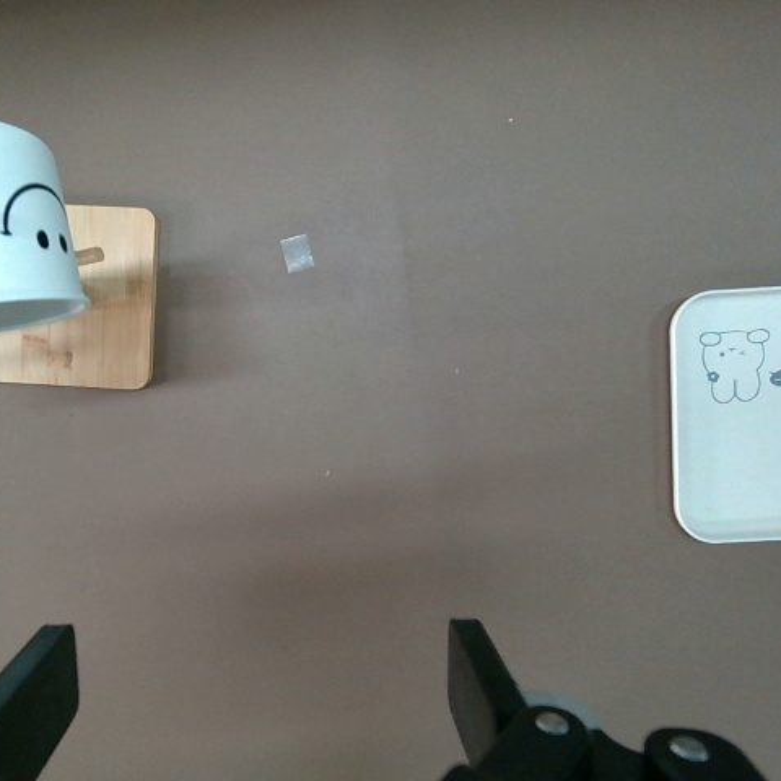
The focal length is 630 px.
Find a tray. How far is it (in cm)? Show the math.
Position in the image: (744, 345)
Opposite edges: (746, 290), (746, 541)
Span in the image = 541 - 290 = 251 px
Physical span ≈ 21.9 cm
Depth = focal length · physical span / span in the image = 630 · 21.9 / 251 = 55.0 cm
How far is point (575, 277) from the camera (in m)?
0.55
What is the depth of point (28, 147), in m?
0.30
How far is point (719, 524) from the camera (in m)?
0.55
